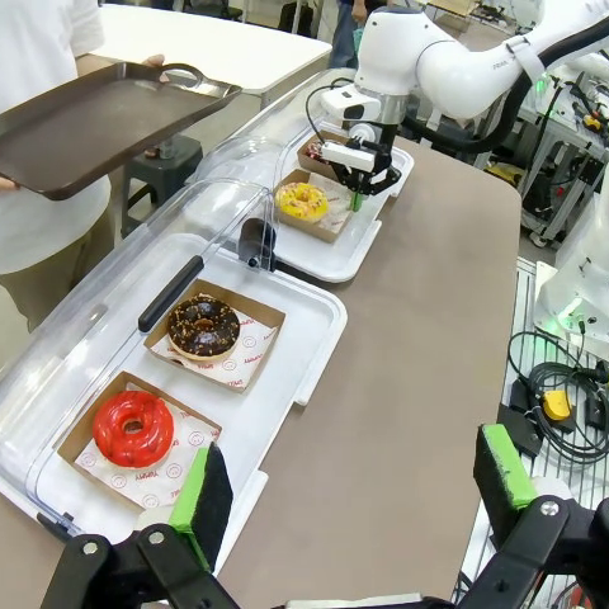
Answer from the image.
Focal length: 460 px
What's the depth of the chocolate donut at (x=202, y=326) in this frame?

Roughly 57.0 cm.

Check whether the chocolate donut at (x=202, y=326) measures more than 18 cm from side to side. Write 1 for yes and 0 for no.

0

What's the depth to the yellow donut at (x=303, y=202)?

Roughly 77.1 cm.

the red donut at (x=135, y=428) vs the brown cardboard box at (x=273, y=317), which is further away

The brown cardboard box.

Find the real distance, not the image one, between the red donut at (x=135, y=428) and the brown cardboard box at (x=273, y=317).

Roughly 23.5 cm.

